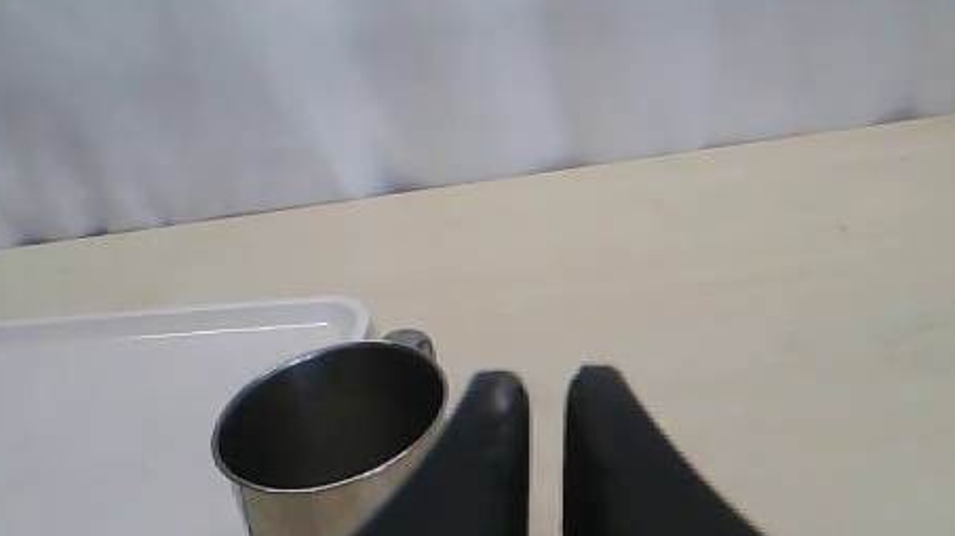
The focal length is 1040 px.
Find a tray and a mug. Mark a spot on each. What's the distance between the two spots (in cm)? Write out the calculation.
Tray: pixel (28, 461), depth ≈ 50.2 cm
Mug: pixel (323, 437), depth ≈ 40.9 cm
Offset in the image plane ≈ 16.1 cm
Depth offset = 50.2 − 40.9 = 9.3 cm
Distance = √(offset in the image plane² + depth offset²) = √(16.1² + 9.3²) = 18.6 cm
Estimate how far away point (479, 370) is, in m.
0.518
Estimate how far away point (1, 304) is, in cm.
66.1
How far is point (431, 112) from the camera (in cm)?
70.7
